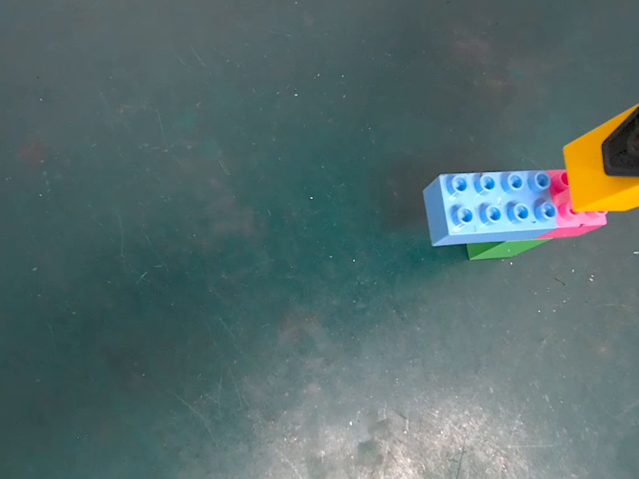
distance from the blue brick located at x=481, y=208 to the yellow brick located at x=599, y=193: 5 cm
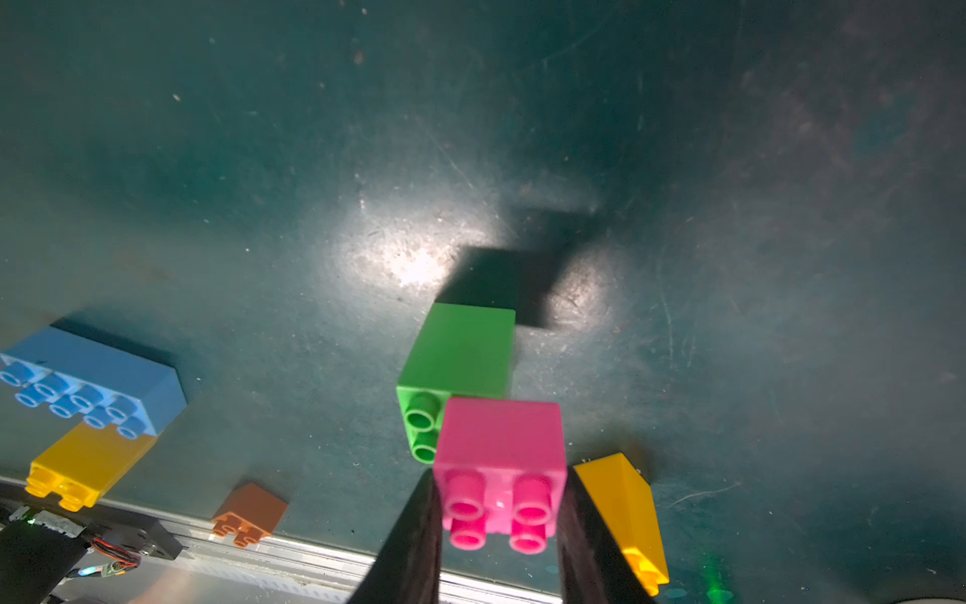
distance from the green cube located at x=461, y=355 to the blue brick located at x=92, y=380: 20 cm
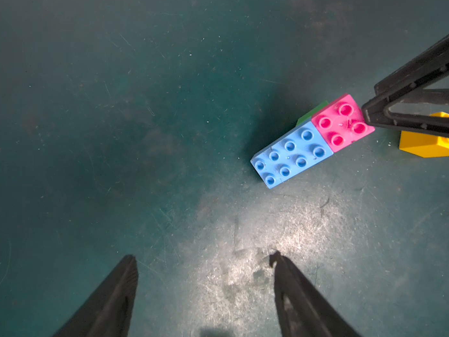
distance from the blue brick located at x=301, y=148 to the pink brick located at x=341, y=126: 3 cm
